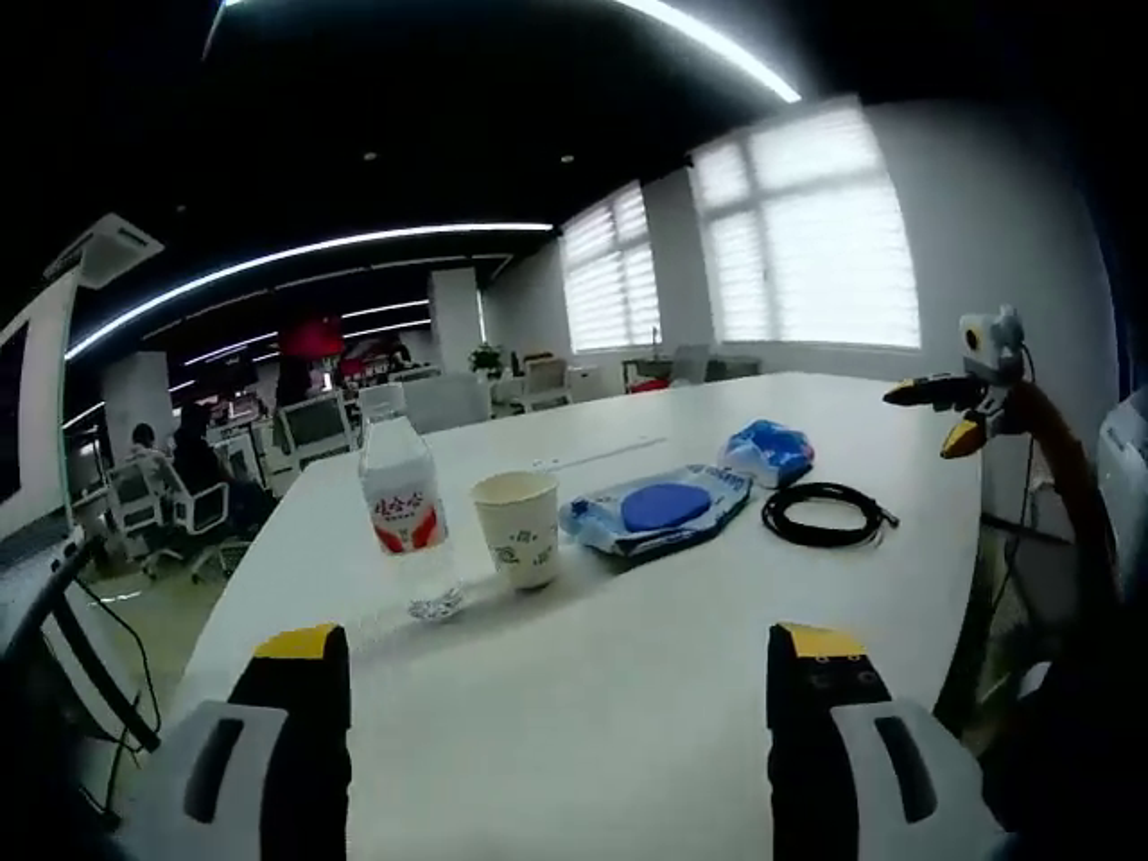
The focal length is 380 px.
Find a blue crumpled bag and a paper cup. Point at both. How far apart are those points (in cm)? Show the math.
Blue crumpled bag: at (768, 449), depth ≈ 46.9 cm
Paper cup: at (519, 526), depth ≈ 27.5 cm
Difference across the image ≈ 31.8 cm
Depth difference = 46.9 − 27.5 = 19.4 cm
Total distance = √(difference across the image² + depth difference²) = √(31.8² + 19.4²) = 37.3 cm
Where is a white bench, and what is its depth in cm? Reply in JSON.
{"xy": [592, 718], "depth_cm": 17.1}
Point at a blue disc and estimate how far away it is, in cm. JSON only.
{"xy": [653, 508], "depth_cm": 38.6}
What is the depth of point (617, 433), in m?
0.795
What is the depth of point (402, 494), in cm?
23.2
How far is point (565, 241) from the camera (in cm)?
458.6
